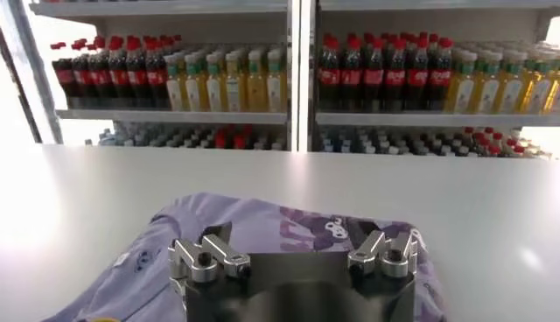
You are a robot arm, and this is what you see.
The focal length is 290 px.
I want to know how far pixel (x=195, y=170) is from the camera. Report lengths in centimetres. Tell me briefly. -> 44.6 cm or so.
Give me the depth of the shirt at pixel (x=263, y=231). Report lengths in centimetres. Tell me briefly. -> Roughly 30.3 cm from the viewpoint.
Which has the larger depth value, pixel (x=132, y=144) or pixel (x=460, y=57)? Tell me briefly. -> Pixel (x=132, y=144) is the farther one.
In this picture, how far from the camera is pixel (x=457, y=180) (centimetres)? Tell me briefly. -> 40.6 cm, roughly.
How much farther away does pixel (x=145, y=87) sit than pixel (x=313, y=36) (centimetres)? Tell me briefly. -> The gap is 21.3 cm.
